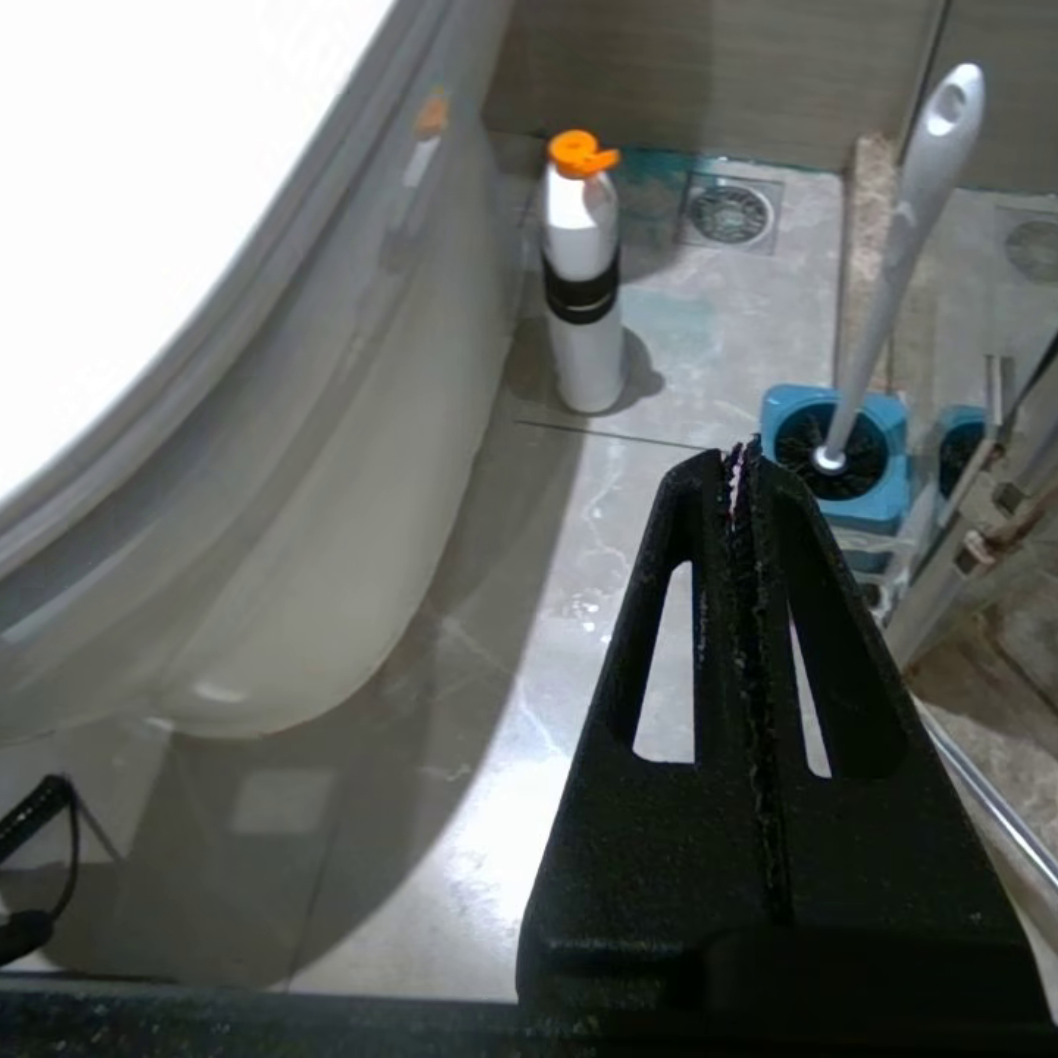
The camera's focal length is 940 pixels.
What are the camera-frame x, y, z coordinates of the cleaner bottle, in millimeters? The axes are x forward, y right, z up.
(634, -38, 220)
